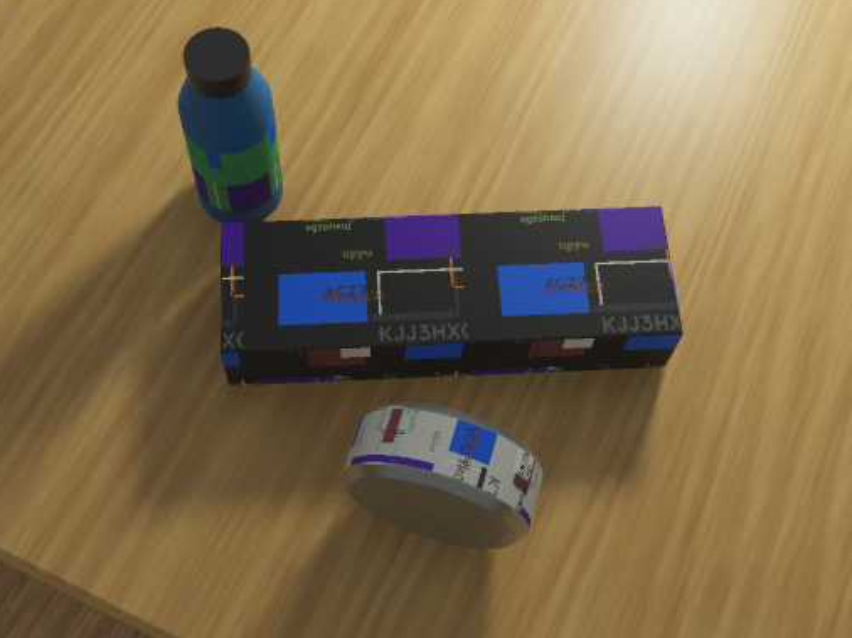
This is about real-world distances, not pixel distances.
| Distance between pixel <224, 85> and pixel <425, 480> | 19.7 centimeters |
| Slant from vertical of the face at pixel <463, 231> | 90° |
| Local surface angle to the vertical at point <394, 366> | 0° |
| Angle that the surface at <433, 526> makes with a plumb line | 0° |
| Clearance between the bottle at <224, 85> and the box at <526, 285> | 2.1 centimeters |
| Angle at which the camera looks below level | 64° |
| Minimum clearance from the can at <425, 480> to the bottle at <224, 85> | 14.0 centimeters |
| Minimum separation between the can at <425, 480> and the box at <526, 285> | 3.6 centimeters |
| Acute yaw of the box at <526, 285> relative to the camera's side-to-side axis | 4° |
